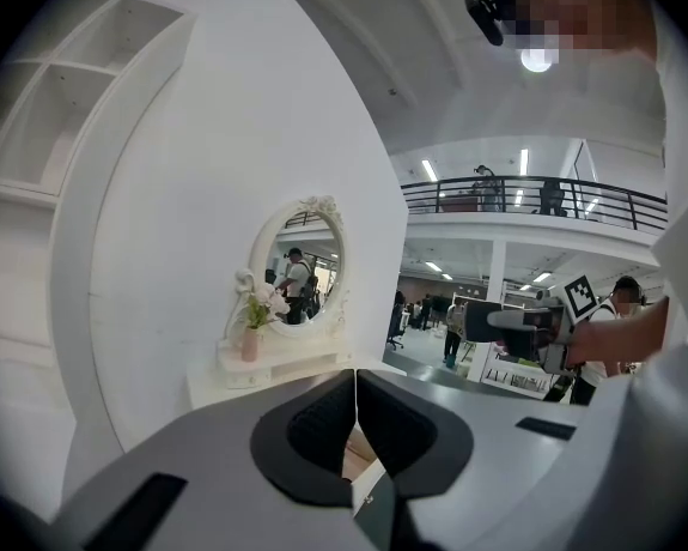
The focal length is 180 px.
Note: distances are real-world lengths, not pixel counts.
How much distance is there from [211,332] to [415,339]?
534.4cm

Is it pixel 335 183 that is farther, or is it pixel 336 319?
pixel 336 319

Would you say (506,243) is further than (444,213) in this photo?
No

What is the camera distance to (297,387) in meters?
0.084

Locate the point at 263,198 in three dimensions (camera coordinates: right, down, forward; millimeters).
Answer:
(-321, -308, 669)

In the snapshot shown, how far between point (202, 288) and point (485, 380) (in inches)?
159.34

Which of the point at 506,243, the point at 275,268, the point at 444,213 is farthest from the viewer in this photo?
the point at 444,213

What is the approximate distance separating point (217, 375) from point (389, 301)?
51.82 inches

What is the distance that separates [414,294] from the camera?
5564mm

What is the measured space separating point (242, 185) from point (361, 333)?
3.671 ft

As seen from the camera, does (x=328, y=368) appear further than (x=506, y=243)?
No

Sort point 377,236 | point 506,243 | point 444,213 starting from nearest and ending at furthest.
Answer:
point 377,236 → point 506,243 → point 444,213

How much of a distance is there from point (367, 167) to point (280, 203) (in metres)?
0.715

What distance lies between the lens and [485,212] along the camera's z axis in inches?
102.56

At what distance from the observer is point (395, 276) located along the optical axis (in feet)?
5.110

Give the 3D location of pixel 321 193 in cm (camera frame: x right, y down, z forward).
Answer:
(-11.6, -40.8, 86.1)

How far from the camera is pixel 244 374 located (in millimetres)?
540

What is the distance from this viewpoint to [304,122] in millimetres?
721

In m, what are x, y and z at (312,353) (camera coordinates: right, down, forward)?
(-0.150, 0.369, 0.807)

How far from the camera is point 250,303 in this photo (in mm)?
605

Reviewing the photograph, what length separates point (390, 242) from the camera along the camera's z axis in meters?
1.434

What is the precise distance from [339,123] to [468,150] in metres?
4.647

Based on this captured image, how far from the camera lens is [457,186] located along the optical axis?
326.9 cm
